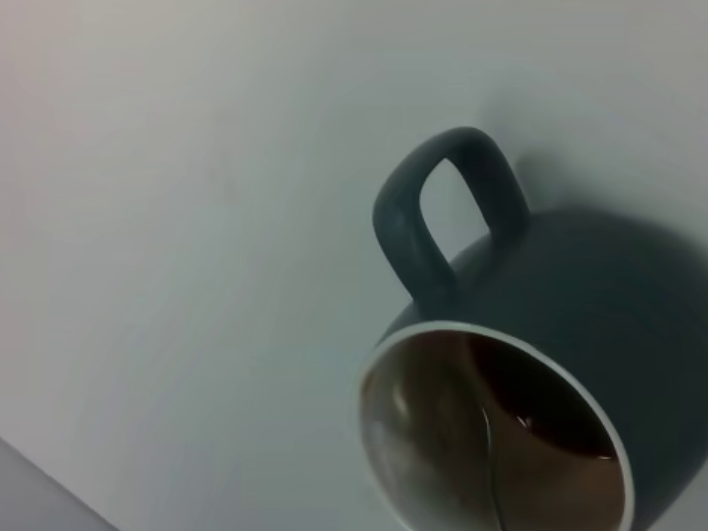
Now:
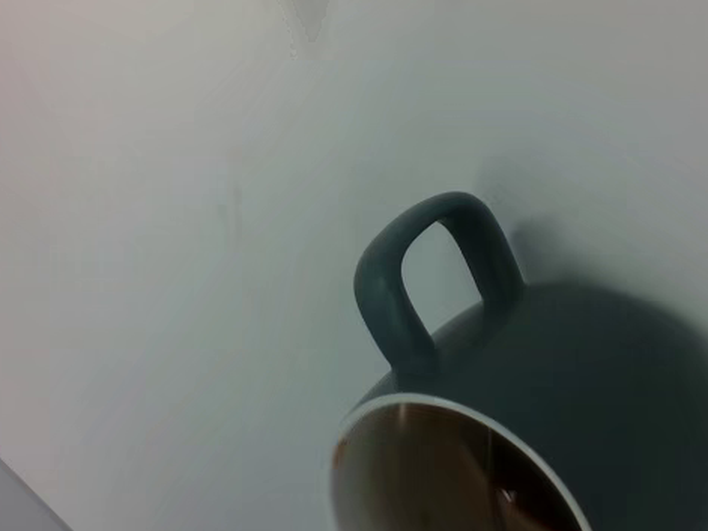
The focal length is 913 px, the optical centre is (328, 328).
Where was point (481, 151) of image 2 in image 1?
[479, 89]
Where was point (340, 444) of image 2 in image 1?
[368, 375]
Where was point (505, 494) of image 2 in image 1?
[521, 420]
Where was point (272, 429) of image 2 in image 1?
[284, 380]
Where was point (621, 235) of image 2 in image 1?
[620, 160]
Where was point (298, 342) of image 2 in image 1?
[305, 292]
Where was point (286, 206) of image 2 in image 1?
[286, 159]
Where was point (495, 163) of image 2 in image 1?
[493, 99]
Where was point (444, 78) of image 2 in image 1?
[439, 20]
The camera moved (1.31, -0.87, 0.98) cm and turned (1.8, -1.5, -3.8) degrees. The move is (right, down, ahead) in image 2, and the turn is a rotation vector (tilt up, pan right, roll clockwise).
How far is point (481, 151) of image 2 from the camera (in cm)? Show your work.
In image 1: (479, 89)
Lens distortion: small
Without the rotation = (479, 89) rotated by (-1.8, 1.5, 3.8) degrees = (517, 130)
Shift in x = 517 - 481 = 36 px
Pixels from centre = 517 - 328 = 189 px
Depth = (focal length * move right - pixels from centre * move ahead) / shift = (913 * 1.31 - 189 * 0.98) / 36 = (1196.03 - 185.22) / 36 = 1010.81 / 36 = 28.1 cm
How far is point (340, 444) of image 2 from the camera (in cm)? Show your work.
In image 1: (368, 375)
Lens distortion: small
Without the rotation = (368, 375) rotated by (-1.8, 1.5, 3.8) degrees = (388, 407)
Shift in x = 388 - 340 = 48 px
Pixels from centre = 388 - 328 = 60 px
Depth = (focal length * move right - pixels from centre * move ahead) / shift = (913 * 1.31 - 60 * 0.98) / 48 = (1196.03 - 58.8) / 48 = 1137.23 / 48 = 23.7 cm
